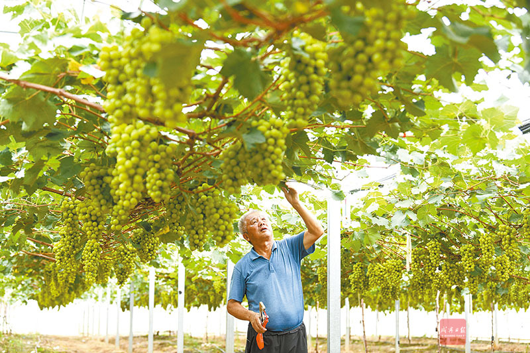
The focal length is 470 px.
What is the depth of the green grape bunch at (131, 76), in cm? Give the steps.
Opposite edges: (145, 18), (145, 119)
Physical span ≈ 28.4 cm
Apparent span = 119 − 18 = 101 px
Distance from the camera = focal length × physical span ÷ apparent span = 470 × 28.4 ÷ 101 = 132.2 cm
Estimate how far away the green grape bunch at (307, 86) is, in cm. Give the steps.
Opposite edges: (306, 33), (297, 128)
Physical span ≈ 28.6 cm
Apparent span = √((306 − 297)² + (128 − 33)²) = 95 px
Distance from the camera = focal length × physical span ÷ apparent span = 470 × 28.6 ÷ 95 = 141.5 cm
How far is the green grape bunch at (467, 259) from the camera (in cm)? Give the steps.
Opposite edges: (467, 244), (468, 272)
Physical span ≈ 32.5 cm
Apparent span = √((468 − 467)² + (272 − 244)²) = 28 px
Distance from the camera = focal length × physical span ÷ apparent span = 470 × 32.5 ÷ 28 = 545.5 cm
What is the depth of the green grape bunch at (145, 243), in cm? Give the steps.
Opposite edges: (143, 229), (143, 262)
Physical span ≈ 26.3 cm
Apparent span = 262 − 229 = 33 px
Distance from the camera = focal length × physical span ÷ apparent span = 470 × 26.3 ÷ 33 = 374.6 cm
